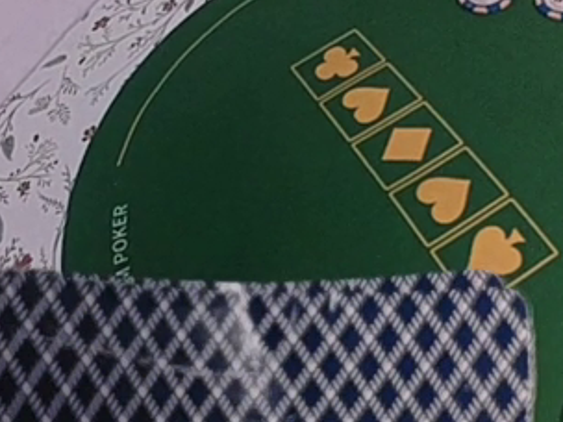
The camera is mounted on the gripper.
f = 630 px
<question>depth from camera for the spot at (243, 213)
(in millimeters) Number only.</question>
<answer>388</answer>
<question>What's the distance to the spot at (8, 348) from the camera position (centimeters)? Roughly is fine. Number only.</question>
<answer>6</answer>
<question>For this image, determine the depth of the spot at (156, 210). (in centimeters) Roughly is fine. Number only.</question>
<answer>41</answer>
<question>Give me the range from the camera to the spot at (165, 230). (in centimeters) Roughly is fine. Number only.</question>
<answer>40</answer>
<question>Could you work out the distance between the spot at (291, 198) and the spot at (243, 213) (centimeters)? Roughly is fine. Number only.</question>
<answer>3</answer>
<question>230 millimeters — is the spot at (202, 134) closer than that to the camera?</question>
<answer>no</answer>
